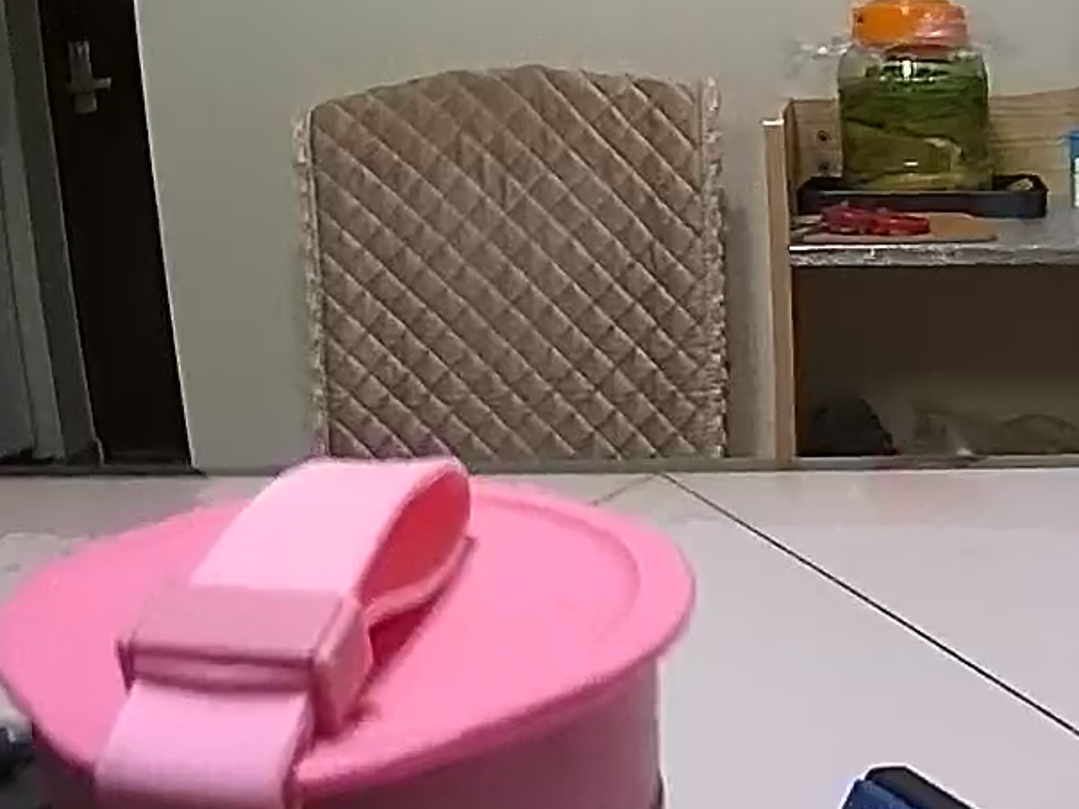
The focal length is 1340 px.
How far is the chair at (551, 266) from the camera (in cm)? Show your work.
Physical size ≈ 41.4 cm
Edge pixels: (310, 278), (726, 259)
Size in pixels = sqrt((726 - 310)^2 + (278 - 259)^2) = 416 px
Depth = focal length * physical size / size in pixels = 1340 * 41.4 / 416 = 133.4 cm
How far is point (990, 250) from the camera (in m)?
0.949
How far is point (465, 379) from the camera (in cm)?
131.6
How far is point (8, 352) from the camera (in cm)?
323.6
